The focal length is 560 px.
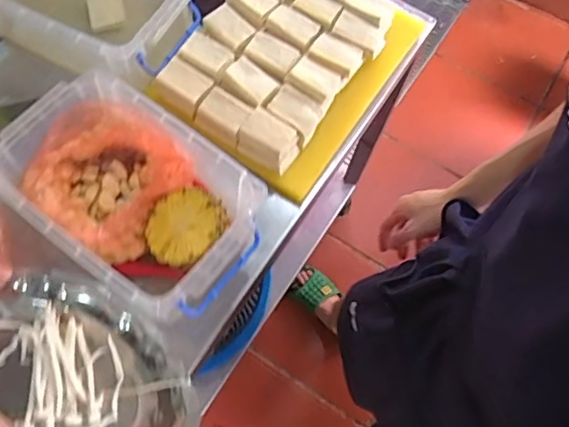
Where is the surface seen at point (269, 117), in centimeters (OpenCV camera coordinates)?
(-2.2, -13.8, 80.1)

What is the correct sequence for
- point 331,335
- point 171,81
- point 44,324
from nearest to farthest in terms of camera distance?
point 44,324 < point 171,81 < point 331,335

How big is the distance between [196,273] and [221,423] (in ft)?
2.831

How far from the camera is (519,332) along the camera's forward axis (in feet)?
1.233

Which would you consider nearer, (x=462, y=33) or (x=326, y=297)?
(x=326, y=297)

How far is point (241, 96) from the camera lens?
823mm

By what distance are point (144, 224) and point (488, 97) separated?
5.360ft

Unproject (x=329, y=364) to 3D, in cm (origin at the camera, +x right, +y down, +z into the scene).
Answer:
(11.7, 39.8, 149.3)

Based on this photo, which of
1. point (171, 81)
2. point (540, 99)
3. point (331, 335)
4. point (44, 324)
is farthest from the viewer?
point (540, 99)

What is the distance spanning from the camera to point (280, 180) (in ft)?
2.738

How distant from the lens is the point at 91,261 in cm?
64.0

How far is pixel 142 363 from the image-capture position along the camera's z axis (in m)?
0.711

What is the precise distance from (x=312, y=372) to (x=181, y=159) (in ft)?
2.989

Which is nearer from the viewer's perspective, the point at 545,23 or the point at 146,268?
the point at 146,268

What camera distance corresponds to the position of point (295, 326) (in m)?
1.508

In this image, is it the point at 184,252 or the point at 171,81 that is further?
the point at 171,81

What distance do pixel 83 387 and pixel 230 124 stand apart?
402mm

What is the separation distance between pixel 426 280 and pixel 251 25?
1.662 ft

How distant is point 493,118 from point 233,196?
1.495 m

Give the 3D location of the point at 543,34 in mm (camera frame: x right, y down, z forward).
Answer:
(971, -670, 2110)

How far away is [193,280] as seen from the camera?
2.120 ft

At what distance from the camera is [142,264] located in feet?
2.453

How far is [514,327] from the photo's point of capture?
383mm
